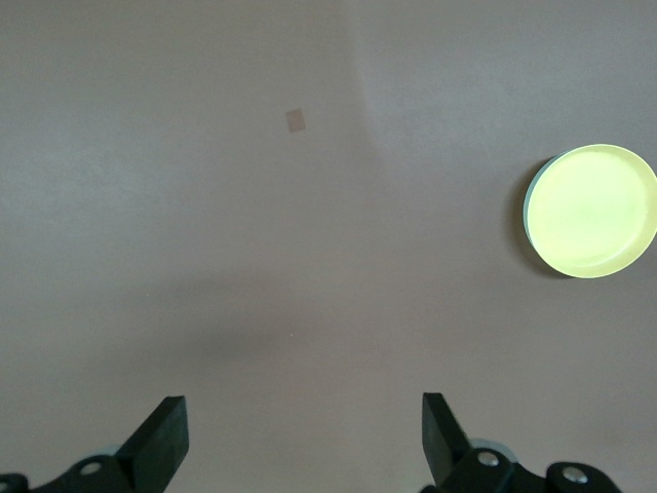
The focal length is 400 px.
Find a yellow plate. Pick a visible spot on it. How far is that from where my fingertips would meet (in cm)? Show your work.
Where the fingertips would meet: pixel (306, 401), depth ≈ 16.4 cm
Yellow plate: pixel (591, 199), depth ≈ 57.7 cm
Forward = object depth − fingertip depth = 57.7 − 16.4 = 41.3 cm
Right of the fingertips ≈ 39.0 cm
Down from the fingertips ≈ -13.7 cm
Straight-line distance = √(forward² + right² + down²) = √(41.3² + 39.0² + (-13.7)²) = 58.4 cm
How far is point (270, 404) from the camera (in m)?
0.63
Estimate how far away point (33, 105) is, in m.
0.56
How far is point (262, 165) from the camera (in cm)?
57.5
